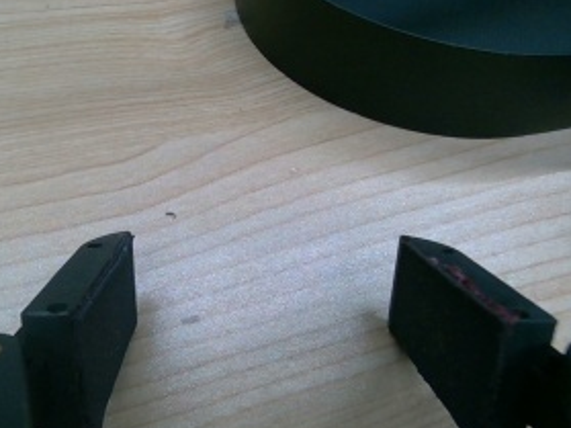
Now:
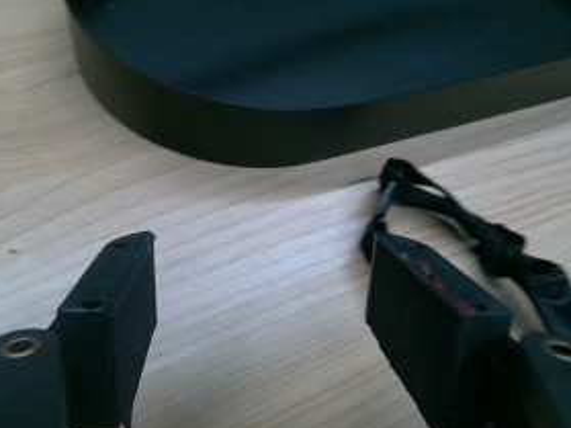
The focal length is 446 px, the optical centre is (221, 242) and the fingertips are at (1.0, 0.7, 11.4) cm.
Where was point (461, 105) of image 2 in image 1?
out of view
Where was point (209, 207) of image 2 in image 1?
[401, 181]
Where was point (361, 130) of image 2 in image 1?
out of view
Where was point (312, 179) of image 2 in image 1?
[532, 155]
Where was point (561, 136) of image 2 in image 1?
out of view
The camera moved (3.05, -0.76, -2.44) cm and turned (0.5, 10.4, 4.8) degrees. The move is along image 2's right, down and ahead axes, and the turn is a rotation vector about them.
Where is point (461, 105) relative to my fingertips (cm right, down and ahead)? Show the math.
Match in image 1: out of view, so can't triangulate
Estimated depth ≈ 18.2 cm
Right of the camera = (x − centre x) × depth ÷ focal length = (461 − 221) × 18.2 ÷ 446 = 9.8 cm
Down from the camera = (y − centre y) × depth ÷ focal length = (105 − 242) × 18.2 ÷ 446 = -5.6 cm
From the fingertips = (right, down, depth) − fingertips = (9.8, -5.6, 18.2) − (1.0, 0.7, 11.4) = (8.8, -6.3, 6.8) cm
Would closing now pinch that exact spot? no
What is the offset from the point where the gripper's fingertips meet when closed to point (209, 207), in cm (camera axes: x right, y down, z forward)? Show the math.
Match in image 1: (401, 181)
Lens distortion: small
Without the rotation = (401, 181) rotated by (-0.5, -10.4, -4.8) degrees = (307, 177)
Disparity in x = 307 − 209 = 98 px
Pixels from centre = 307 − 221 = 86 px
Depth = (focal length × move right − pixels from centre × move ahead) ÷ disparity = (446 × 3.05 − 86 × (-2.44)) ÷ 98 = (1360.3 − (-209.84)) ÷ 98 = 1570.14 ÷ 98 = 16.0 cm
Right of the camera = (x − centre x) × depth ÷ focal length = (209 − 221) × 16.0 ÷ 446 = -0.4 cm
Down from the camera = (y − centre y) × depth ÷ focal length = (207 − 242) × 16.0 ÷ 446 = -1.3 cm
From the fingertips = (right, down, depth) − fingertips = (-0.4, -1.3, 16.0) − (1.0, 0.7, 11.4) = (-1.4, -2.0, 4.6) cm
Would closing now pinch that exact spot? no
